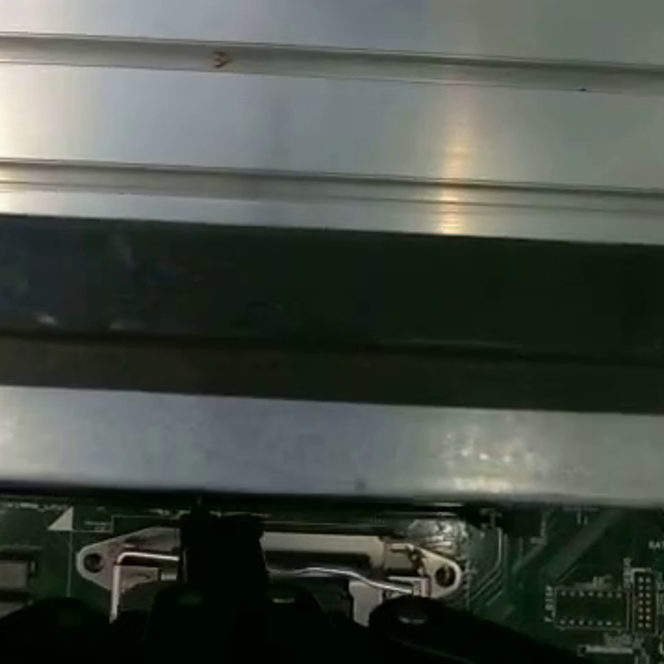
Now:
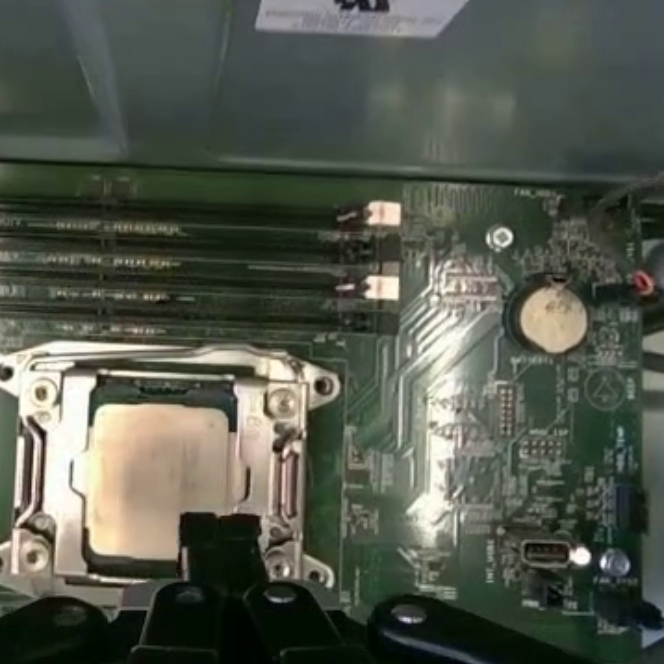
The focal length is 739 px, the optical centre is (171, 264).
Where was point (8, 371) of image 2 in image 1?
[96, 559]
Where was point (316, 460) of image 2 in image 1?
hidden
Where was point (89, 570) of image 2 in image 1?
out of view
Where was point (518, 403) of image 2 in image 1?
[657, 593]
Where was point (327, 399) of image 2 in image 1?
[448, 590]
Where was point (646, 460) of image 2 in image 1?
out of view
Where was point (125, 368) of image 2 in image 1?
hidden
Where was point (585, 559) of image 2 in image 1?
out of view
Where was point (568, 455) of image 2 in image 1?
out of view
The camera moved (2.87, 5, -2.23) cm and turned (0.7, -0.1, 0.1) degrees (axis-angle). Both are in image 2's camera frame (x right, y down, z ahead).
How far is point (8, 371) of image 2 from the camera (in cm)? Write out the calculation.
Same point in image 1: (96, 559)
Lens distortion: small
Corrected for the turn = (96, 559) rotated by (-0.7, 0.1, -0.1) degrees = (97, 570)
Disparity in y = 570 - 371 = 199 px
Pixels from centre = 570 - 264 = 306 px
Depth = (focal length · move down - pixels from centre · move ahead) / disparity = (739 · 5 - 306 · (-2.23)) / 199 = (3695 - (-682.38)) / 199 = 4377.38 / 199 = 22.0 cm
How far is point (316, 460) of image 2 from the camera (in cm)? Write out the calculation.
Same point in image 1: hidden, so can't triangulate
Estimated depth ≈ 21.6 cm
